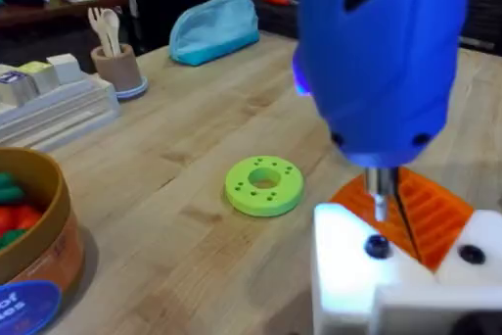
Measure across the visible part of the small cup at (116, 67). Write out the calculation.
True span ≈ 5.5 cm
Endpoints: (99, 73), (135, 61)
Span in the image = √((135 - 99)² + (73 - 61)²) = 38 px
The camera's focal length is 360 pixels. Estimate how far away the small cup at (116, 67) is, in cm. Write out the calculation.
Depth = focal length · true span / span in the image = 360 · 5.5 / 38 = 52.1 cm
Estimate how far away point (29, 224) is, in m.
0.287
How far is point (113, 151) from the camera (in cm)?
45.9
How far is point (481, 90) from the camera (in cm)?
67.7
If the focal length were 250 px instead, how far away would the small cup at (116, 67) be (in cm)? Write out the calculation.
Depth = focal length · true span / span in the image = 250 · 5.5 / 38 = 36.2 cm
